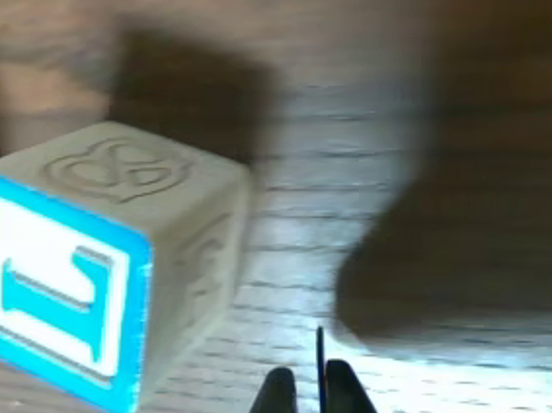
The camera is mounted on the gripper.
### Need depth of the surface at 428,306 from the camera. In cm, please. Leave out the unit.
10.0

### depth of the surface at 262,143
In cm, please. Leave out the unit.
10.2

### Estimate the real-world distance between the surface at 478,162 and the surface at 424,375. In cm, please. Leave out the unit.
3.7

